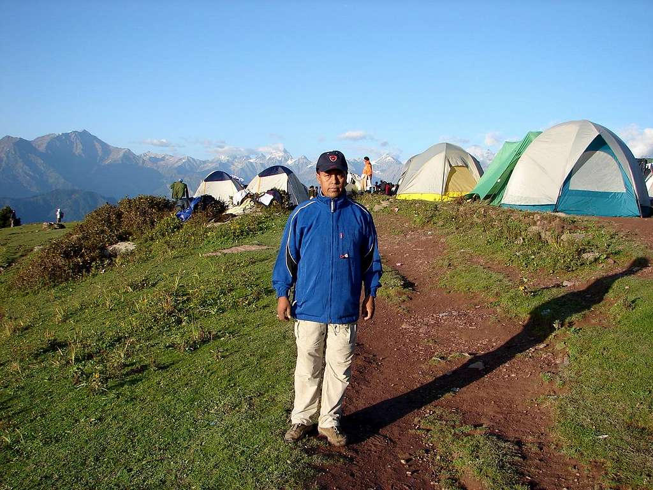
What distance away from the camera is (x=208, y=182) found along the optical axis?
28453mm

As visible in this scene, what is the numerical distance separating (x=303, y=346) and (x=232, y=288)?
589 cm

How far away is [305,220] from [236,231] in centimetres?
1160

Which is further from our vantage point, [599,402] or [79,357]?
[79,357]

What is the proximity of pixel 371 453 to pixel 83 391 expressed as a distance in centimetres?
366

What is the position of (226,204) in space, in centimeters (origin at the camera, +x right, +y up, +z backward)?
(-431, 174, -2058)

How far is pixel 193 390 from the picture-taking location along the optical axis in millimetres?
5219

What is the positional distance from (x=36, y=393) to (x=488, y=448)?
5.14 meters

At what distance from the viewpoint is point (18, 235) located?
20125 mm

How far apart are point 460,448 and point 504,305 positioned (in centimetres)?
372

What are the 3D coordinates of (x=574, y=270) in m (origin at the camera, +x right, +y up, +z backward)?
(4.30, -0.44, -8.29)

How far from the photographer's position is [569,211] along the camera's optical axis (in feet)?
45.3

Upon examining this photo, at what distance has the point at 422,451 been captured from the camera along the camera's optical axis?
12.9 feet

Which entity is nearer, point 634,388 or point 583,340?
point 634,388

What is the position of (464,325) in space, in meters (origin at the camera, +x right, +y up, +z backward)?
(1.97, -1.15, -6.83)

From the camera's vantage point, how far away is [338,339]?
3.71 meters

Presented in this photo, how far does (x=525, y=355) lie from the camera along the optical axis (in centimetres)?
574

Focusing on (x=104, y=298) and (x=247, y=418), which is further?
(x=104, y=298)

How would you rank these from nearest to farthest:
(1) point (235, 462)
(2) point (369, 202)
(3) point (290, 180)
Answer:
(1) point (235, 462) → (2) point (369, 202) → (3) point (290, 180)

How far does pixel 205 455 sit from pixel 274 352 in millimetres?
2317

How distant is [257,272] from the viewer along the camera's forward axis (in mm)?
10531

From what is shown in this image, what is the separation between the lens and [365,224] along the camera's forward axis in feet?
12.4

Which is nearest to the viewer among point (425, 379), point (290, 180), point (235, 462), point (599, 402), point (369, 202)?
point (235, 462)
